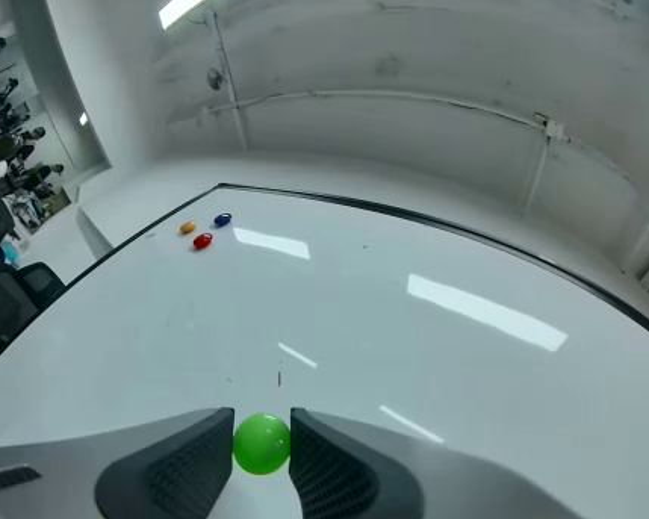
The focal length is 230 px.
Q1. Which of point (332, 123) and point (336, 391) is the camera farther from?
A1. Point (332, 123)

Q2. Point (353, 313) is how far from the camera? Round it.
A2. 19 cm

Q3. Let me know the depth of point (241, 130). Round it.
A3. 190 cm

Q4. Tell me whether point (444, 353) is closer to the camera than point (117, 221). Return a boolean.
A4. True

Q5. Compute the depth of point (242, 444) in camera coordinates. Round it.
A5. 8 cm

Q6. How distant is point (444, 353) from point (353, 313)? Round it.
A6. 7 cm

